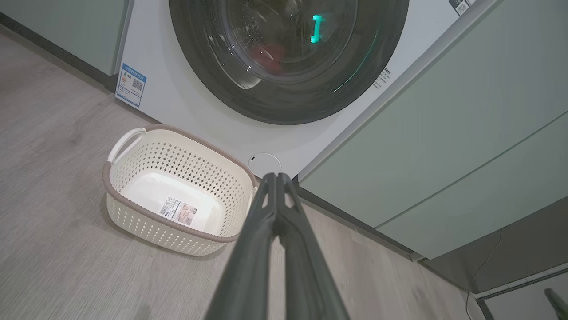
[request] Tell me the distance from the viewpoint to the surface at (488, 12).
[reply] about 43.6 centimeters
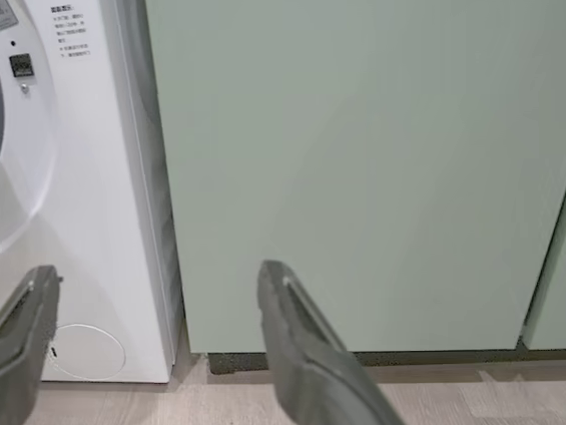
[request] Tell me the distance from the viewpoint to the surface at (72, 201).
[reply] about 51.5 centimeters
